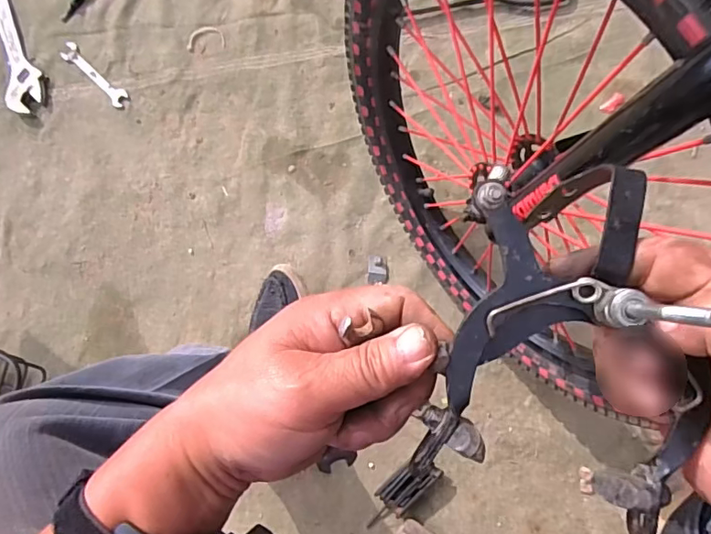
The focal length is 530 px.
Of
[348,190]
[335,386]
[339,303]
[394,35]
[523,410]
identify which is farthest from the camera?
[348,190]

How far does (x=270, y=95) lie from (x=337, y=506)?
0.600 meters

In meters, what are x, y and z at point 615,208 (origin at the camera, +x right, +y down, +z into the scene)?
(0.108, -0.024, 0.231)

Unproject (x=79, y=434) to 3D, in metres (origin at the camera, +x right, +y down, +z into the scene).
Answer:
(-0.178, 0.108, 0.320)

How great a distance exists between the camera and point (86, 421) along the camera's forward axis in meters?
0.326

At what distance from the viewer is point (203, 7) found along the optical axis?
83.2 cm

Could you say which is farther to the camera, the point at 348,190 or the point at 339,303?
the point at 348,190

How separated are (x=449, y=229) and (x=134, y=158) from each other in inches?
19.48

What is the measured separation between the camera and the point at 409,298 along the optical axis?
0.244m

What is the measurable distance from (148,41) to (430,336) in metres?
0.806

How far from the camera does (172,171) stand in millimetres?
807

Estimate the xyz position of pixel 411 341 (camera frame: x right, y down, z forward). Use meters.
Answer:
(0.023, 0.031, 0.220)

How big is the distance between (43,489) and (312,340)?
7.35 inches

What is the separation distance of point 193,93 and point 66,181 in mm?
247

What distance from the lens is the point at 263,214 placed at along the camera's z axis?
0.781 m

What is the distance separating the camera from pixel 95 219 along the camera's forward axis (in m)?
0.812

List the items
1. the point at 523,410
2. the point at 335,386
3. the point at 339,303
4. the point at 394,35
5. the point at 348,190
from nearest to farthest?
the point at 335,386
the point at 339,303
the point at 394,35
the point at 523,410
the point at 348,190

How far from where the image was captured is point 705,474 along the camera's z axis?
224mm

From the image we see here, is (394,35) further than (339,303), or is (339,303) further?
(394,35)

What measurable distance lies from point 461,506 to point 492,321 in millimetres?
549

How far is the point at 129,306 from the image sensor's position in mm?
786

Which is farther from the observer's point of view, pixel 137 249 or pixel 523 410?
pixel 137 249

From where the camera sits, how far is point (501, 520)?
0.667 metres
